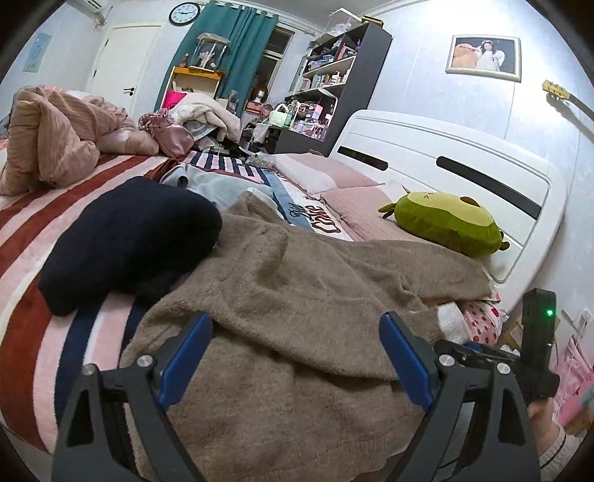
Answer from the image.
What is the distance between the camera and point (368, 263), in cm? Answer in JSON. -> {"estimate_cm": 49.1}
Which is at a greater distance from the camera, point (319, 111) or point (247, 296)? Answer in JSON. -> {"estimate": "point (319, 111)"}
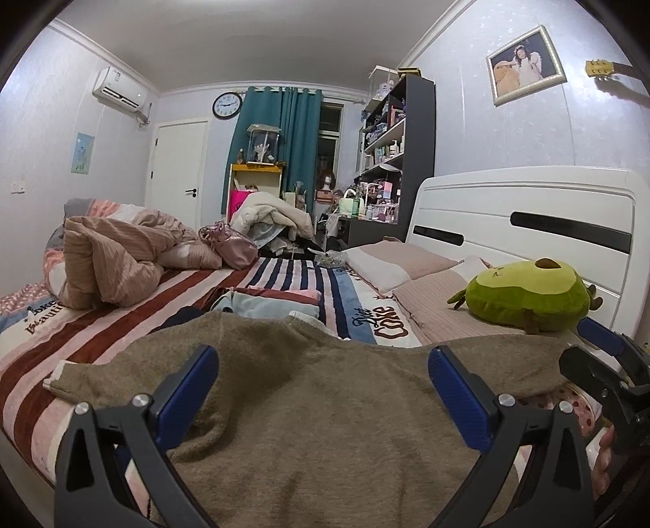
What is the distance between the camera and point (286, 219), in cm? Answer in JSON. -> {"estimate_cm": 195.9}
Which is at a greater distance from the camera, point (273, 252) or point (170, 177)? Answer in JSON. -> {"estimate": "point (170, 177)"}
